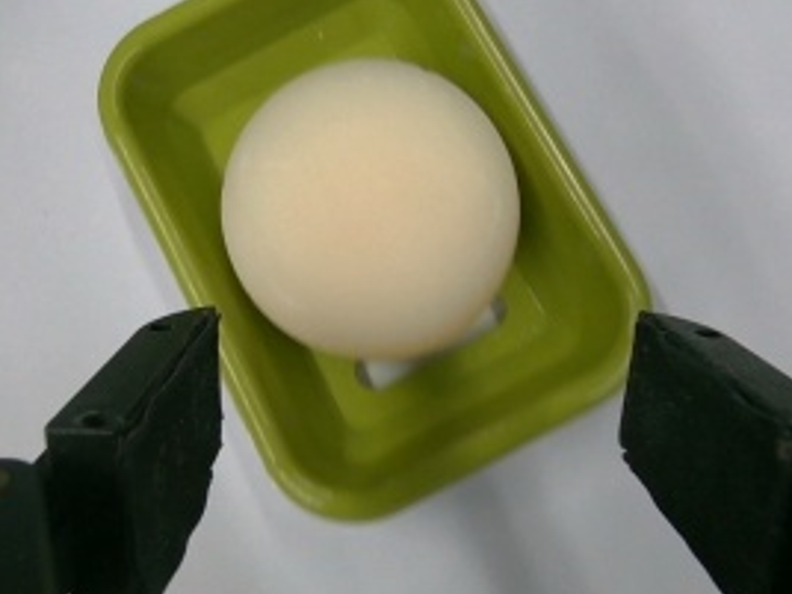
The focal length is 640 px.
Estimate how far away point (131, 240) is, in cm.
18.8
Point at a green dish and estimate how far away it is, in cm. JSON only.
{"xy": [362, 447], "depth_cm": 15.6}
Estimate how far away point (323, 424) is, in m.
0.16
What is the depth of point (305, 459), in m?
0.14
